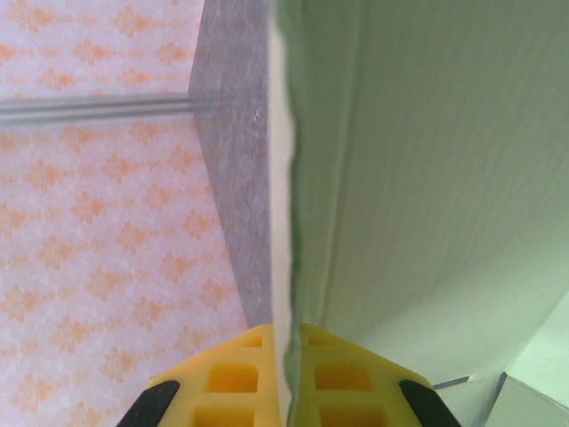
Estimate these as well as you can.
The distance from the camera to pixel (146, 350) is 60.4 cm.
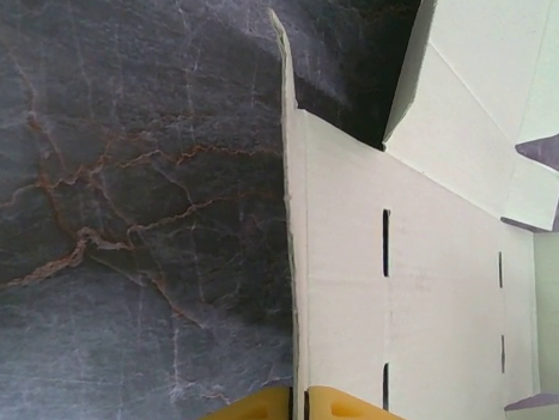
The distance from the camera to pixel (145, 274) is 12.5 cm.
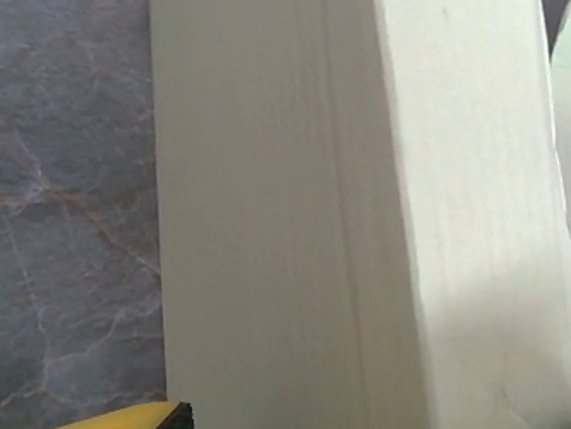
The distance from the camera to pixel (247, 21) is 12.4 cm.
